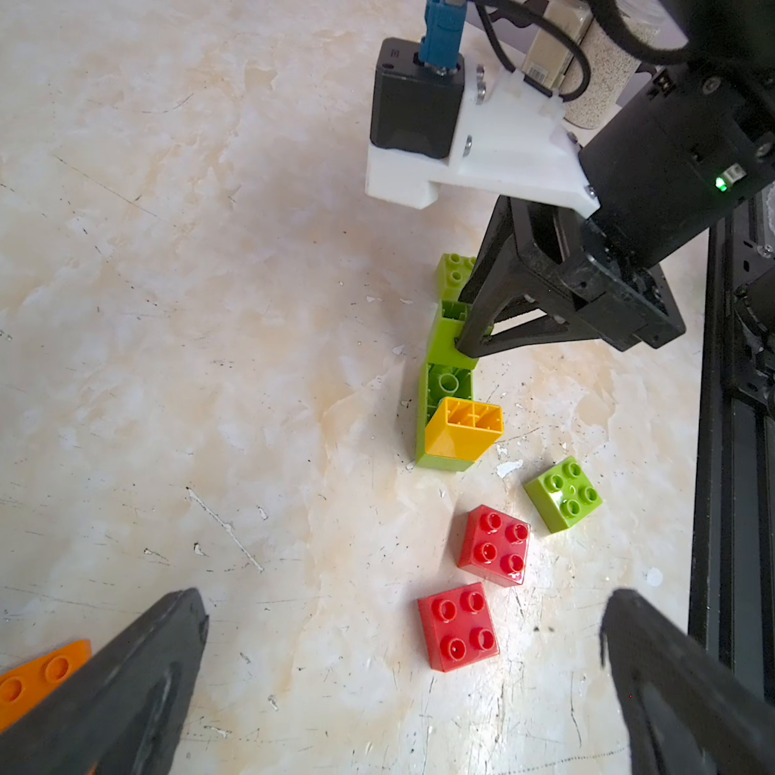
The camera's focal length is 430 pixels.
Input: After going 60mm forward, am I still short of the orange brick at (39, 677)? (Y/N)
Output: N
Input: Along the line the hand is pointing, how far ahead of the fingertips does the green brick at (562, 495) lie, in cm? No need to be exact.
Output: About 14cm.
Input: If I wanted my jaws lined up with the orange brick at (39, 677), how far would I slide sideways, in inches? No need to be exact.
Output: Around 6in to the left.
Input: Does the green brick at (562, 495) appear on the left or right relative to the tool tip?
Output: Right, I think.
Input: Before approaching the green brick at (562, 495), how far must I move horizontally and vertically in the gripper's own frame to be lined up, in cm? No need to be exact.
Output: The gripper should go 10cm to the right and 9cm down.
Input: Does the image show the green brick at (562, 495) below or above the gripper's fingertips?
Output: The green brick at (562, 495) appears above the gripper's fingertips in the image.
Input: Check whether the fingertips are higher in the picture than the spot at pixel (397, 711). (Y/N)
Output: Y.
